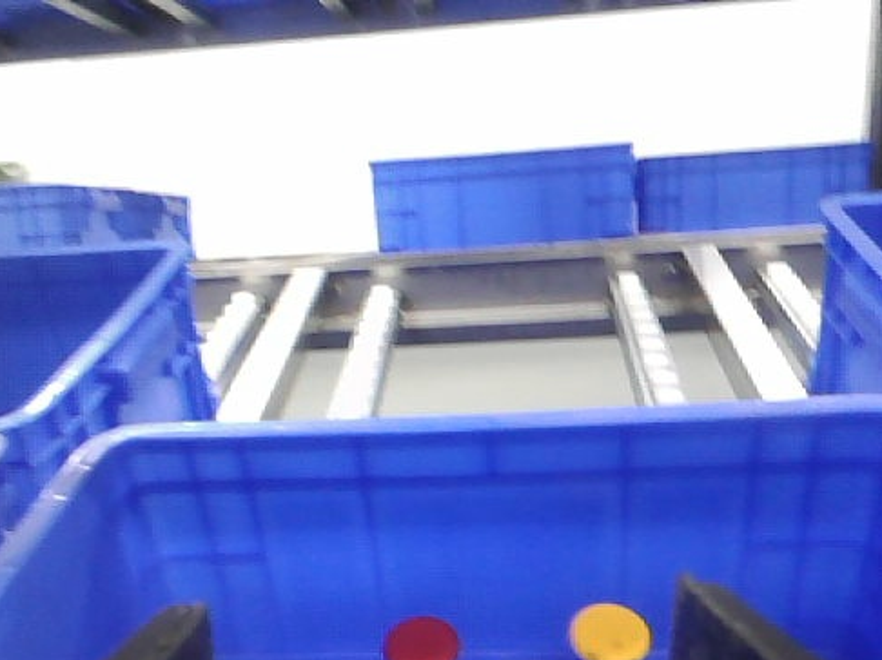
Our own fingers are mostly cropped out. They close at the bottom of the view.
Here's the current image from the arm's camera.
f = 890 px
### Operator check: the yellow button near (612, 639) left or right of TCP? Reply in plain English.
Easy: right.

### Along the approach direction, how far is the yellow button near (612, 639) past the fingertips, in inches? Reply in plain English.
Around 10.2 inches to go.

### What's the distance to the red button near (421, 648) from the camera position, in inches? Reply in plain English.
16.9 inches from the camera.

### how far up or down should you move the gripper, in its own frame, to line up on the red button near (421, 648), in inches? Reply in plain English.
It's 7.3 inches down in the gripper's frame.

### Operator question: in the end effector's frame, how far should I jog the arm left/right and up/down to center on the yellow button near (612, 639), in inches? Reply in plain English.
You'd move 3.4 inches right and 7.0 inches down.

